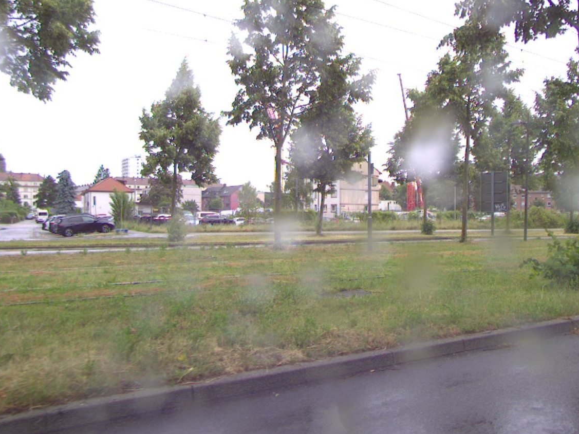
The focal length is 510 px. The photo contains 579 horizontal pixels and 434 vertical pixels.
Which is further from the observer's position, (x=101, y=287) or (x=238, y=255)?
(x=238, y=255)

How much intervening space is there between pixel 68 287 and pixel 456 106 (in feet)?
63.0

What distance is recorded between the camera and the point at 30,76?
13321 millimetres

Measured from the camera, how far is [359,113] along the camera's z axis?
108 feet

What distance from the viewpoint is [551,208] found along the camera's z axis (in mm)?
64089

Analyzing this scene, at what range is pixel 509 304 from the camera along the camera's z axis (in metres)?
6.49

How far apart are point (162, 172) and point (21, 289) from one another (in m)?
23.3

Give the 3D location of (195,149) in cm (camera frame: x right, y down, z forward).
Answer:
(-526, -364, 2807)

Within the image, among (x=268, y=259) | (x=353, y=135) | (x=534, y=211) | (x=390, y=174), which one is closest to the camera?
(x=268, y=259)

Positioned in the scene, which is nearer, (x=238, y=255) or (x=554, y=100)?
(x=238, y=255)

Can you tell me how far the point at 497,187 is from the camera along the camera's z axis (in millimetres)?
39244

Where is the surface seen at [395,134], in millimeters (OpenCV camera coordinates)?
(7978, -5957, 38073)

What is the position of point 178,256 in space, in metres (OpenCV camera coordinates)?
(-2.83, 0.96, 12.84)

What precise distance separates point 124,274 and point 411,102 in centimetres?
1870

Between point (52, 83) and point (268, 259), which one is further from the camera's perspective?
point (52, 83)

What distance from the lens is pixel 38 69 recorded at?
13.5m

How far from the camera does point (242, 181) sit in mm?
62849

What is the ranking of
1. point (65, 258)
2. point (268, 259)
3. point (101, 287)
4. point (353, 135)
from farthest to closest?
point (353, 135) → point (65, 258) → point (268, 259) → point (101, 287)

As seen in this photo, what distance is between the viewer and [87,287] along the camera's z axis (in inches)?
311

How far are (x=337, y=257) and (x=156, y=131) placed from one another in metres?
16.6

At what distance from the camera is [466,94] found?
23.5 meters

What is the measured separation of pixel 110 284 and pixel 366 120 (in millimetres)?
27944

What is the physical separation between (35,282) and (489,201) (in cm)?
3724
